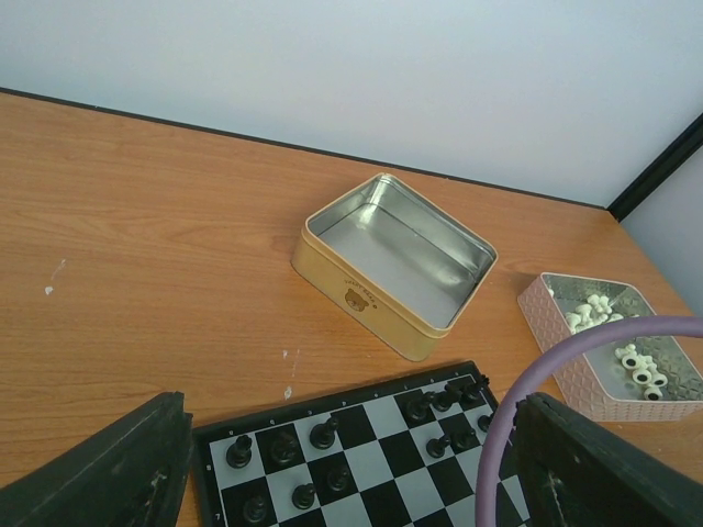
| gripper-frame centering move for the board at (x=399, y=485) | right 1.4 in / down 8.7 in |
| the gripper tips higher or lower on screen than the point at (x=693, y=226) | lower |
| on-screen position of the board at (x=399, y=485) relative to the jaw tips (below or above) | below |
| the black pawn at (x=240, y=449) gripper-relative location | left 3.0 in / down 6.4 in / forward 5.4 in |
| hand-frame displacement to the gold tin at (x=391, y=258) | right 1.9 in / down 5.6 in / forward 16.3 in |
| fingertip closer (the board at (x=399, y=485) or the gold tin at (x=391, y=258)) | the board |
